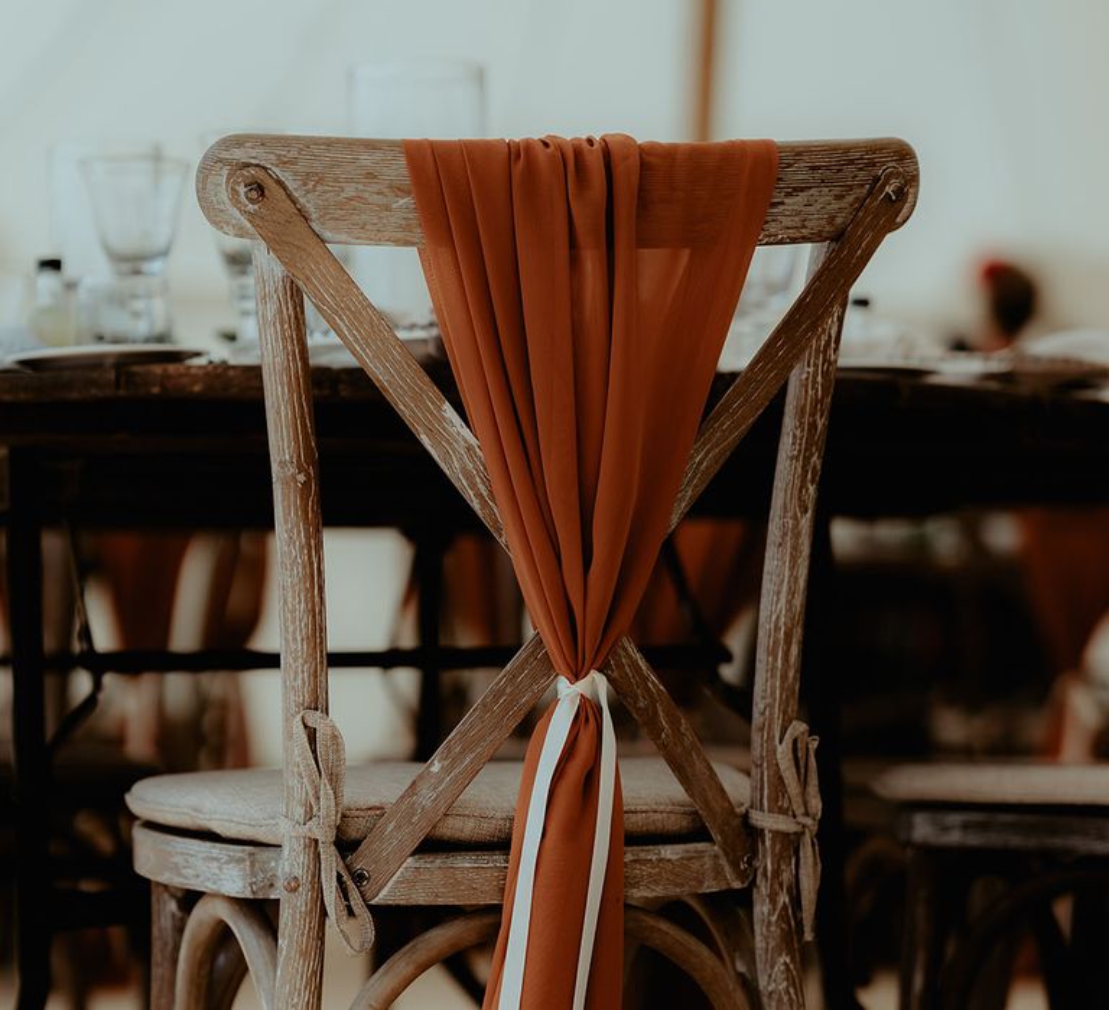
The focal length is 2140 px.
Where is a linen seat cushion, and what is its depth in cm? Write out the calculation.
Pixel: (387, 779)
Edge pixels: (127, 801), (747, 801)
Span in pixels = 747 - 127 = 620 px
Real span ≈ 43.4 cm
Distance from the camera = focal length * real span / span in pixels = 2140 * 43.4 / 620 = 149.8 cm
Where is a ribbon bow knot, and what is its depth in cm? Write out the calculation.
Pixel: (325, 824)
Edge pixels: (308, 709), (351, 951)
Span in pixels = sqrt((351 - 308)^2 + (951 - 709)^2) = 246 px
Real span ≈ 16.3 cm
Distance from the camera = focal length * real span / span in pixels = 2140 * 16.3 / 246 = 141.8 cm
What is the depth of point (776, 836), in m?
1.487
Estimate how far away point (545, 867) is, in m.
1.408
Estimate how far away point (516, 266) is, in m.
1.385
